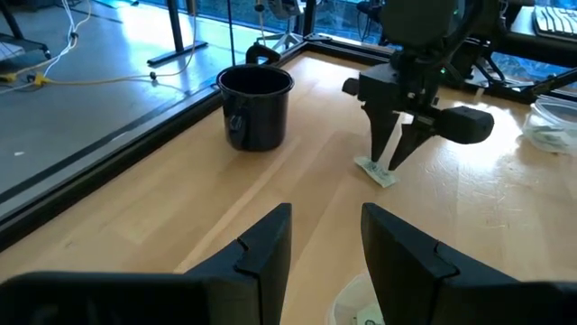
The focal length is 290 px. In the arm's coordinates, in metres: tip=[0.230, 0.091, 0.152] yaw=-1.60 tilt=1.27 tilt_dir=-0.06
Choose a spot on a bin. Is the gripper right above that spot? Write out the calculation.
Bin: at (352, 303)
Going straight down, the gripper lands: below the image
Error right in the image: about 0.061 m
Error up in the image: about 0.054 m
Image right, in the arm's axes = (cos(yaw), sin(yaw)) = (cos(-1.60), sin(-1.60)) = (-0.029, -1.000)
Image up, in the arm's axes = (-sin(yaw), cos(yaw)) = (1.000, -0.029)
Move = error right * image right + error up * image up = 0.061 * (-0.029, -1.000) + 0.054 * (1.000, -0.029) = (0.052, -0.063) m
Target = tip + move = (0.230, 0.091) + (0.052, -0.063) = (0.282, 0.028) m
Distance to move = sqrt(0.052^2 + (-0.063)^2) = 0.082 m
Lined up (within 0.02 m)? 0.082 >= 0.02, so no
